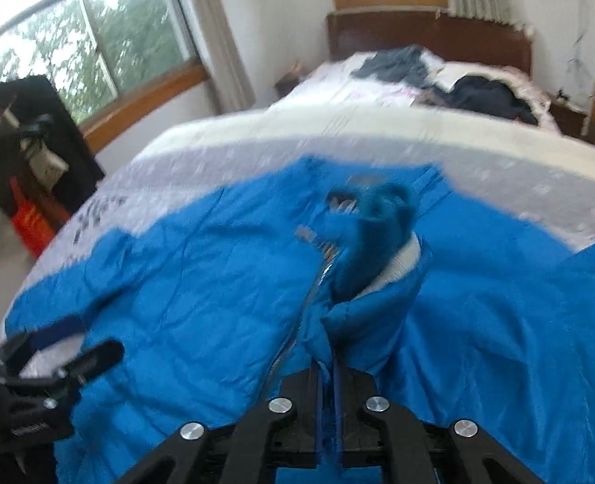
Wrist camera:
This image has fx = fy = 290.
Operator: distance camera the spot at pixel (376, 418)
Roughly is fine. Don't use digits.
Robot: Six centimetres.
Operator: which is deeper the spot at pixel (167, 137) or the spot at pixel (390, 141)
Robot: The spot at pixel (167, 137).
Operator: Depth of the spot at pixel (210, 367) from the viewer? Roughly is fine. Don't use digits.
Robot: Nineteen centimetres.
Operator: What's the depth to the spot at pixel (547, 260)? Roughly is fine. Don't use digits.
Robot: Sixteen centimetres.
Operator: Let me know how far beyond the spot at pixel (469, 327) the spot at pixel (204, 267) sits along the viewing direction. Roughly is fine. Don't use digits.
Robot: Twelve centimetres.
